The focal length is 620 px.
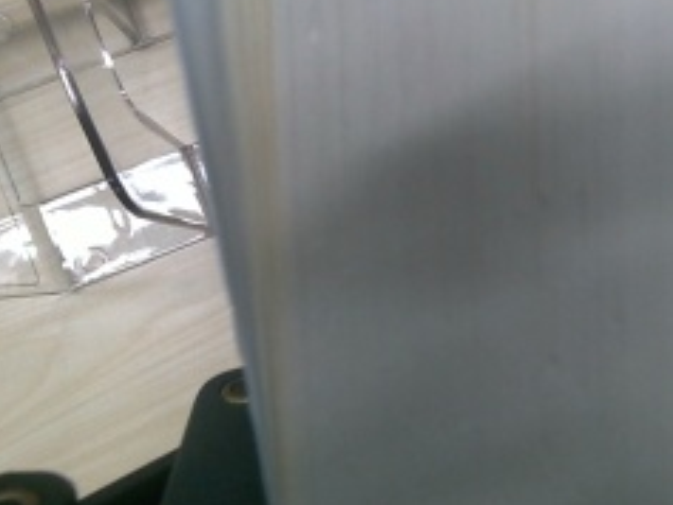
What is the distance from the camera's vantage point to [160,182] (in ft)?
1.02

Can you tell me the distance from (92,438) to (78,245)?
0.09 meters

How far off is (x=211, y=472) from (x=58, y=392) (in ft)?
0.90

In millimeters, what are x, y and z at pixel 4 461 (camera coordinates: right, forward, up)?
(-158, 313, -100)

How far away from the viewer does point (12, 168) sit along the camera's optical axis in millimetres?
314

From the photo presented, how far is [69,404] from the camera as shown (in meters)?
0.31

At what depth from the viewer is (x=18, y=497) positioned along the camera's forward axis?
67mm

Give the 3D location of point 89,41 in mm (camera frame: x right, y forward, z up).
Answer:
(-84, 221, 73)

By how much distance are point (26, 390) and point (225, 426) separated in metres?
0.27

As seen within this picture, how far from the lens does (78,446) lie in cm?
31.3

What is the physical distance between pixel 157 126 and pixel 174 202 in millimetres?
38

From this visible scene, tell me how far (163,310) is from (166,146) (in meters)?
0.08

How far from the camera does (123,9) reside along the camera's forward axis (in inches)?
12.33

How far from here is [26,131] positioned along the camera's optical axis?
0.31 meters

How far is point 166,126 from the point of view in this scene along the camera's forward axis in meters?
0.31

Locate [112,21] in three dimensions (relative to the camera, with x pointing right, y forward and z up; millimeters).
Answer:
(-109, 313, 113)

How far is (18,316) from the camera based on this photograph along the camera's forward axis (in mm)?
313

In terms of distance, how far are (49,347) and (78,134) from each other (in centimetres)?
10.4
